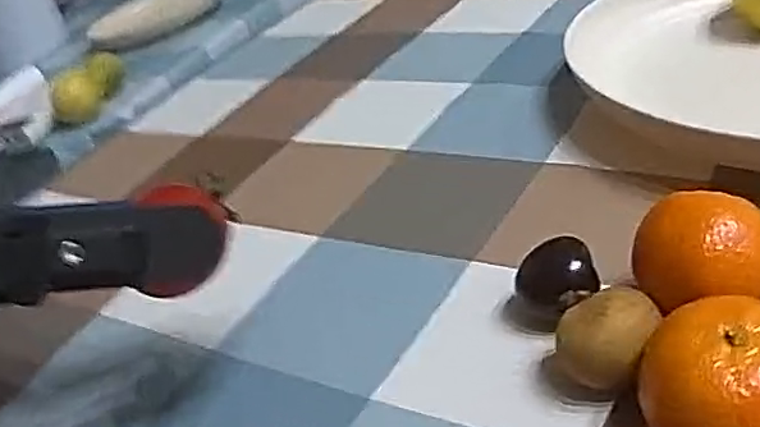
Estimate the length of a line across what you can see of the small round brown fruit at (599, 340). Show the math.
Real size ≈ 3.0 cm
Edges: (578, 383), (626, 287)
Size in pixels = sqrt((626 - 578)^2 + (383 - 287)^2) = 107 px
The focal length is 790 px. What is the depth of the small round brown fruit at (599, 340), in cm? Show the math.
Distance from the camera = focal length * real size / size in pixels = 790 * 3.0 / 107 = 22.1 cm
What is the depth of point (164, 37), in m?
1.012
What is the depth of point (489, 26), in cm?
48.7
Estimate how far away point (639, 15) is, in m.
0.405
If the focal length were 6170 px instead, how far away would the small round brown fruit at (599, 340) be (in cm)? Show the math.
Distance from the camera = focal length * real size / size in pixels = 6170 * 3.0 / 107 = 173.0 cm
